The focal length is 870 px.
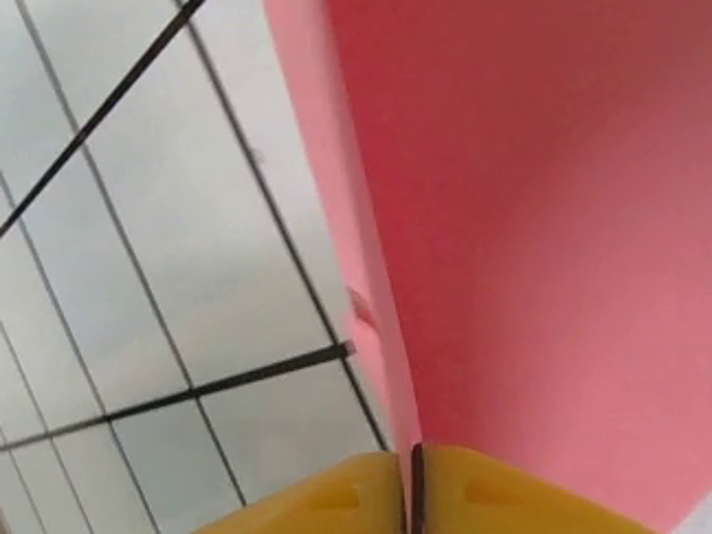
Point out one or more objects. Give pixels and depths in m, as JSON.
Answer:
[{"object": "paper", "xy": [616, 82], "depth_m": 0.124}]

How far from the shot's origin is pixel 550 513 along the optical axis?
7.6 cm

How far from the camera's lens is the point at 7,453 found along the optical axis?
57.2 cm

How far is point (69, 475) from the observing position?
0.481 meters

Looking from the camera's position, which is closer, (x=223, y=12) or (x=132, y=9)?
(x=223, y=12)

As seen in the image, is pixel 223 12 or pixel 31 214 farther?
pixel 31 214

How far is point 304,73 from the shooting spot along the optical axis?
0.203m

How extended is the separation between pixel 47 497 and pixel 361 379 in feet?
1.196

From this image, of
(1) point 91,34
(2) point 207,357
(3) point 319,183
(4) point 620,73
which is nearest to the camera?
(4) point 620,73

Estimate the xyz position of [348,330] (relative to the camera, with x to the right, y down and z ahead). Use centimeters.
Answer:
(-0.2, 1.6, 22.9)

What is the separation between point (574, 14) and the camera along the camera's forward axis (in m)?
0.124

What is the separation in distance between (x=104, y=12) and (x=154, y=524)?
233mm

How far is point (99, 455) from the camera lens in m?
0.426

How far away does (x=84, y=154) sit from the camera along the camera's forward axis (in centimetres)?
31.7

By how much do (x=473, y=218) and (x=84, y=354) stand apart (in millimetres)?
288

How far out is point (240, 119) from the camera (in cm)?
23.1

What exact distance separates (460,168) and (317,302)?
0.330 ft

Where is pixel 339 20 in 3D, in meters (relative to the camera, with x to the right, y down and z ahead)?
(-0.003, -0.041, 0.142)
